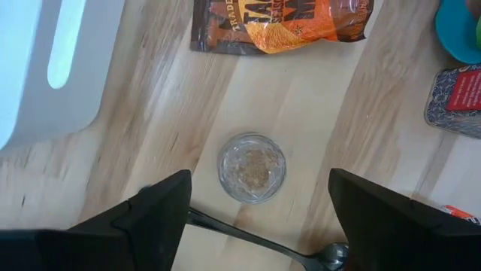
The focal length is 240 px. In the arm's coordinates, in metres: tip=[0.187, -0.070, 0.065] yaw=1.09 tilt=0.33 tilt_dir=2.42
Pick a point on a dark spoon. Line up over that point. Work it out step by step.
Dark spoon: at (328, 260)
Going straight down, the gripper lands at: (256, 171)
Gap right in the image ≈ 0.065 m
Gap up in the image ≈ -0.082 m
Image right, in the arm's axes = (cos(yaw), sin(yaw)) = (cos(1.09), sin(1.09)) = (0.462, 0.887)
Image up, in the arm's axes = (-sin(yaw), cos(yaw)) = (-0.887, 0.462)
Move = gap right × image right + gap up × image up = 0.065 × (0.462, 0.887) + (-0.082) × (-0.887, 0.462) = (0.103, 0.020) m
Goal = tip + move = (0.187, -0.070) + (0.103, 0.020) = (0.290, -0.050) m
Distance to move = √(0.103² + 0.020²) = 0.105 m
Lined up to begin with (within 0.02 m)? 0.105 ≥ 0.02, so no
